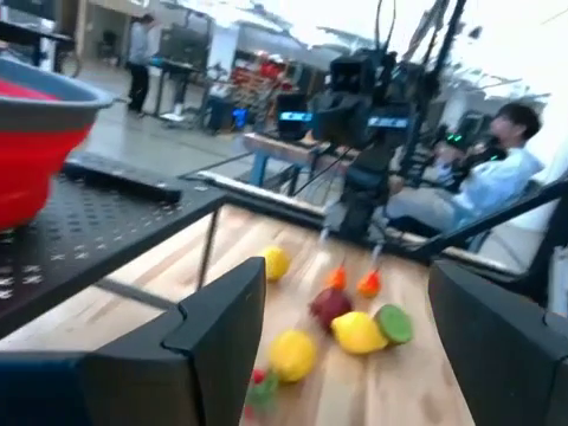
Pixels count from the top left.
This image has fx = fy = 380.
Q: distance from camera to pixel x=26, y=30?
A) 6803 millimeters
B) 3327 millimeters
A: B) 3327 millimeters
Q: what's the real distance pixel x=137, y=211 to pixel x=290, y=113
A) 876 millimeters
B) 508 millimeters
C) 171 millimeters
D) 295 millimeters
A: D) 295 millimeters
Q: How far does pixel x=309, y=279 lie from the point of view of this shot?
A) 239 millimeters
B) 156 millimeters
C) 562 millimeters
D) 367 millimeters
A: C) 562 millimeters
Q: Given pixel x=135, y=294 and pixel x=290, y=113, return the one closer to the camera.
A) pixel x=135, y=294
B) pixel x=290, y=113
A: A) pixel x=135, y=294
